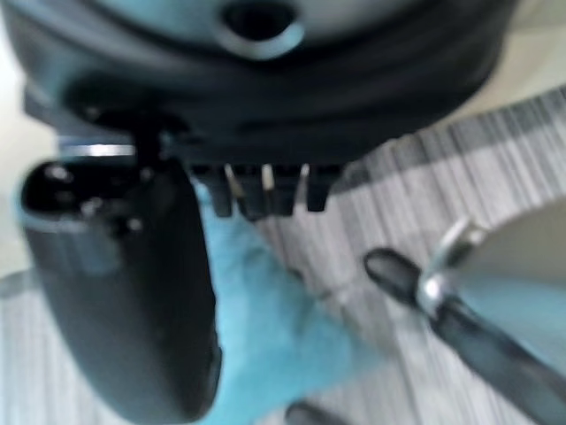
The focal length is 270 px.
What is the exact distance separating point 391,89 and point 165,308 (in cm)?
7.0

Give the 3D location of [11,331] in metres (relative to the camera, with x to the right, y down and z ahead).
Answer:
(-0.720, 0.292, 0.696)

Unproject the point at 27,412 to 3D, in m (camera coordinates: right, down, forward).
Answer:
(-0.633, 0.475, 0.645)

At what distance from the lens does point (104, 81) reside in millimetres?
47

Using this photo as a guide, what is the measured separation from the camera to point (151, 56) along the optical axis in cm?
4.4

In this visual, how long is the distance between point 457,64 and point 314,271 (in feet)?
1.874

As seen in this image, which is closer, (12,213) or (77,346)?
(77,346)

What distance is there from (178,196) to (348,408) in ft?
2.003

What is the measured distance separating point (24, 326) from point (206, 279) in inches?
36.04

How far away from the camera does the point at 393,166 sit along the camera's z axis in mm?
617

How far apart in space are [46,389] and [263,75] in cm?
92.5

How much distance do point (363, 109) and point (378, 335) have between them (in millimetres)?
581

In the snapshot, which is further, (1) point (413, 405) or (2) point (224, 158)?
(1) point (413, 405)

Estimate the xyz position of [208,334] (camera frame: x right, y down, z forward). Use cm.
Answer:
(-2.3, 3.5, 8.2)

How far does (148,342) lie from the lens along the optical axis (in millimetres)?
65

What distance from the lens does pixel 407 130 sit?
64 millimetres

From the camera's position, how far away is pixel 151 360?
68 millimetres

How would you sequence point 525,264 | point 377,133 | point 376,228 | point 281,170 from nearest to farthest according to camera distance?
point 377,133 < point 281,170 < point 525,264 < point 376,228

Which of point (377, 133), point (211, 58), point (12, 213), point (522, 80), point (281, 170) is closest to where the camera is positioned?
point (211, 58)

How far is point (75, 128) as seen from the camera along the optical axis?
0.182 ft

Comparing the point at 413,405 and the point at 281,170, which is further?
the point at 413,405

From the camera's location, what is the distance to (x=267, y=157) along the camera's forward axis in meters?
0.076

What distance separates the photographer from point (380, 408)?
20.58 inches
